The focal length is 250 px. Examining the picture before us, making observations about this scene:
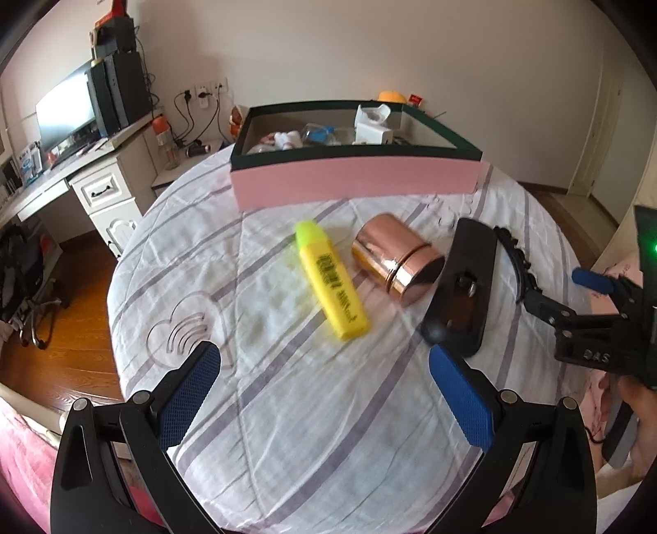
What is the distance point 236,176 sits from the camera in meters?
0.216

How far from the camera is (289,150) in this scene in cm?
21.0

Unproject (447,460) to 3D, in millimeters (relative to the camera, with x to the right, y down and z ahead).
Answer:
(68, 103, 96)

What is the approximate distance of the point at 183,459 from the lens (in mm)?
99

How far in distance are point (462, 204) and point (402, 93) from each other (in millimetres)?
1315

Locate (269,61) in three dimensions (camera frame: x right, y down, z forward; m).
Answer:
(-0.260, -1.024, 0.907)

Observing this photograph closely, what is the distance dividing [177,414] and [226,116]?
139.0 centimetres

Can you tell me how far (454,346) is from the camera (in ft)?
0.445

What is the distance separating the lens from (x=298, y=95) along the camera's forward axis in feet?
3.550

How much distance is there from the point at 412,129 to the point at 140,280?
45.4 cm

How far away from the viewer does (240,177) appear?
0.217 metres

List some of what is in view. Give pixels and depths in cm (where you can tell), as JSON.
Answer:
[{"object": "rose-gold can", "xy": [396, 259], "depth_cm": 15.3}, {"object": "long black case", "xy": [462, 287], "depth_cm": 16.4}, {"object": "white carton", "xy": [372, 132], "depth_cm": 30.0}, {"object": "monitor", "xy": [66, 111]}, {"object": "yellow highlighter-shaped bottle", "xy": [334, 283], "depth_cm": 16.5}, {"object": "black beaded headband", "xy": [512, 255], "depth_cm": 18.8}]

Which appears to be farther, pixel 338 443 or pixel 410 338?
pixel 410 338

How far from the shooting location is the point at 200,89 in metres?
0.922

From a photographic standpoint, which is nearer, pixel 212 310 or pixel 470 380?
pixel 470 380

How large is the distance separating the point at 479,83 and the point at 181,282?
188.9 centimetres

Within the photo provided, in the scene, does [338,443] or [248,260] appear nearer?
[338,443]

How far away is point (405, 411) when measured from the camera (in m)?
0.118
